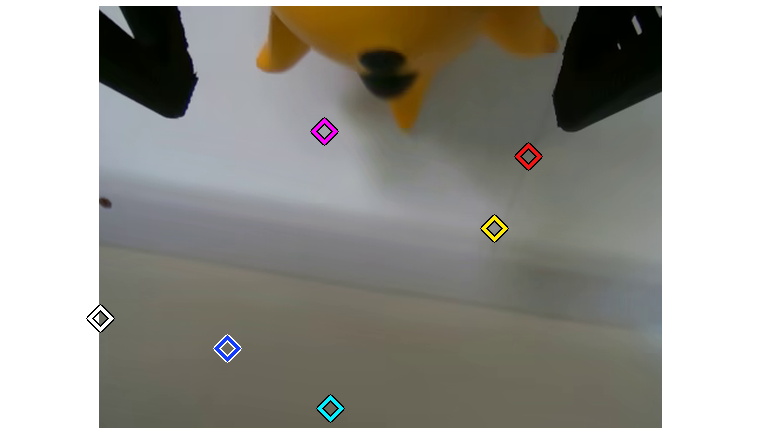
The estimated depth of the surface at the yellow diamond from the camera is 0.234 m.
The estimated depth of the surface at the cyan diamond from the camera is 0.194 m.
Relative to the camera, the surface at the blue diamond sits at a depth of 0.213 m.
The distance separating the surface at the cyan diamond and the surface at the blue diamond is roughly 0.067 m.
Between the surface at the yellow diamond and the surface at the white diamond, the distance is 0.234 m.
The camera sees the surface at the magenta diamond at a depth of 0.207 m.
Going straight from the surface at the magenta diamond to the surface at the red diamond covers 0.113 m.
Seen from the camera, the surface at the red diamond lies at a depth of 0.207 m.
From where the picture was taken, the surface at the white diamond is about 0.217 m away.
